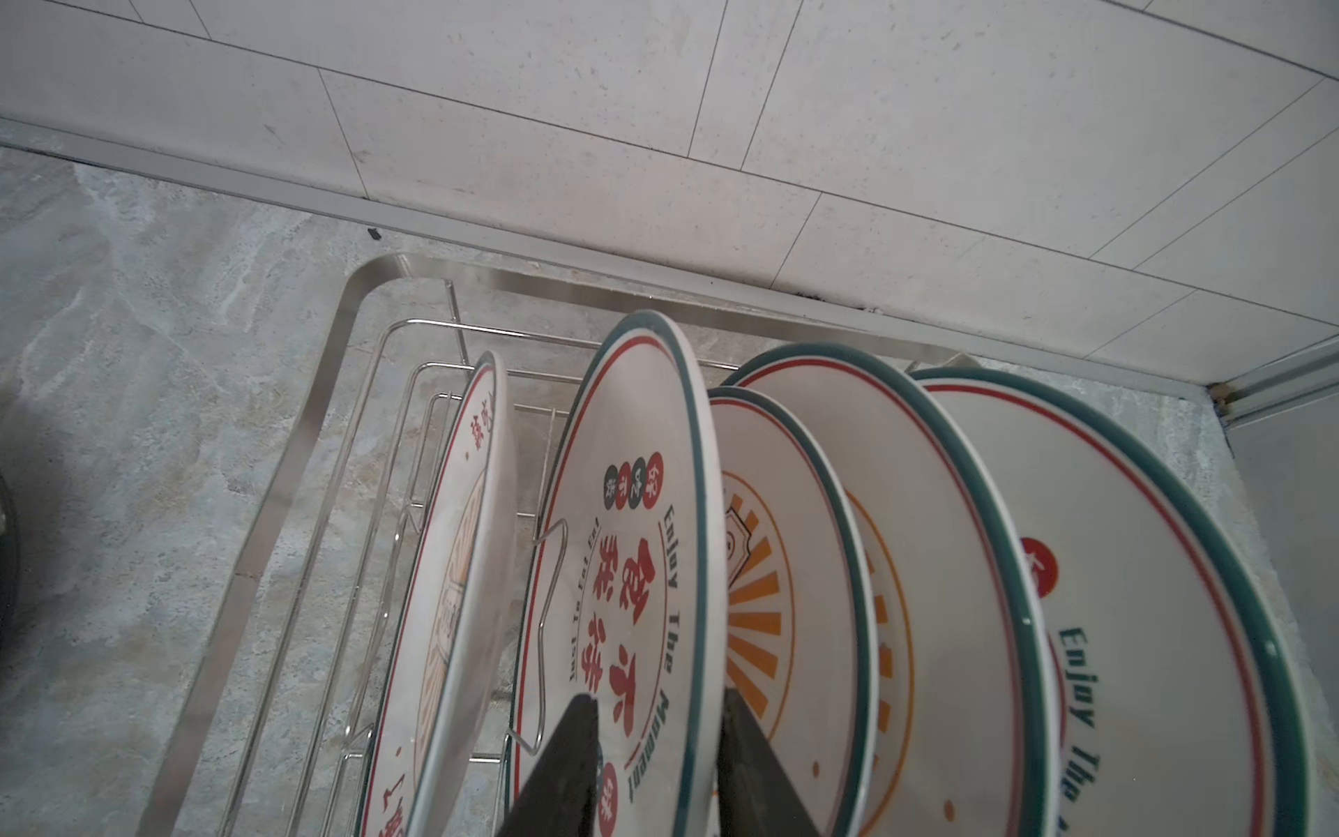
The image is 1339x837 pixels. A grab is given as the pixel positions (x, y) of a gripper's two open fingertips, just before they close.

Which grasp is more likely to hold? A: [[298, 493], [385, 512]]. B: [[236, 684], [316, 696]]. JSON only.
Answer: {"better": "A", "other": "off_balance"}

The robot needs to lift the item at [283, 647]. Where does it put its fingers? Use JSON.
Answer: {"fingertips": [[323, 481], [377, 495]]}

